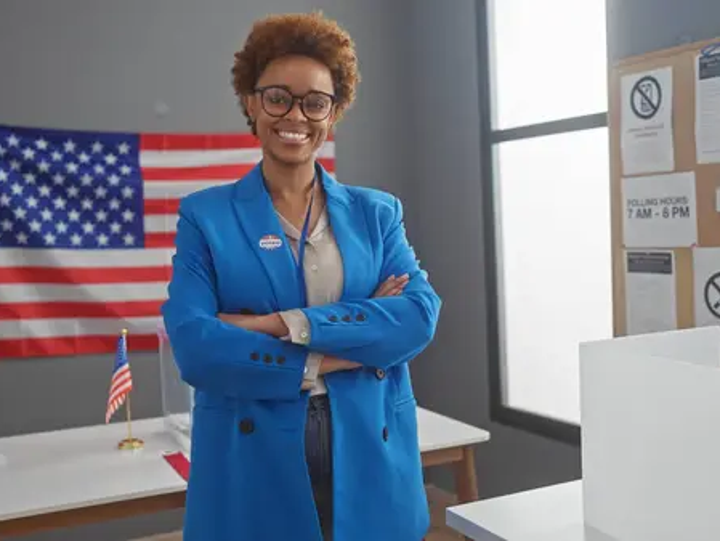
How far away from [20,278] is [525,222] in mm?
2116

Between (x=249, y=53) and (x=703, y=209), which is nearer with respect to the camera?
(x=249, y=53)

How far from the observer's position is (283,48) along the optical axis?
1.73m

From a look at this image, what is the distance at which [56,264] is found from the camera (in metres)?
3.55

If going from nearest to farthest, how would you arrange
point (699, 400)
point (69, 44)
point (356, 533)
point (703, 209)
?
1. point (699, 400)
2. point (356, 533)
3. point (703, 209)
4. point (69, 44)

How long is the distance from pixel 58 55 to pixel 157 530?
6.61ft

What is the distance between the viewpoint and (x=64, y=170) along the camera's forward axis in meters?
3.55

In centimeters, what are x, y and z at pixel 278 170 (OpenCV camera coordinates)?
(-17, -20, 178)

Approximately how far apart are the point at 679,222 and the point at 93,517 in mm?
1902

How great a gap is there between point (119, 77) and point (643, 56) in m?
2.10

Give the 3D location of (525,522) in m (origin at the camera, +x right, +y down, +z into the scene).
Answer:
(0.29, 0.44, 1.51)

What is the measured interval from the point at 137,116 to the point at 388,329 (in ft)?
7.69

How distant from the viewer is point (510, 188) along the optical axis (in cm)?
382

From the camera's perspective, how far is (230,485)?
1646 millimetres

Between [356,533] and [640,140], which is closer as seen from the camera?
[356,533]

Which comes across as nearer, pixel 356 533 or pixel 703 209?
pixel 356 533

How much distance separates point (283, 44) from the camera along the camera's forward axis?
1.72 meters

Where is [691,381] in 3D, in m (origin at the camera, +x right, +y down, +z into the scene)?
(0.47, 0.16, 1.23)

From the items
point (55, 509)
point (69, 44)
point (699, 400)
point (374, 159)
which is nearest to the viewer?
point (699, 400)

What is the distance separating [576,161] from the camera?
3468 millimetres

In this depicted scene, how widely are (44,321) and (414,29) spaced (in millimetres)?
2203

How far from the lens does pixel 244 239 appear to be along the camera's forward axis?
169 cm

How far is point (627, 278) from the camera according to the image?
2.94m
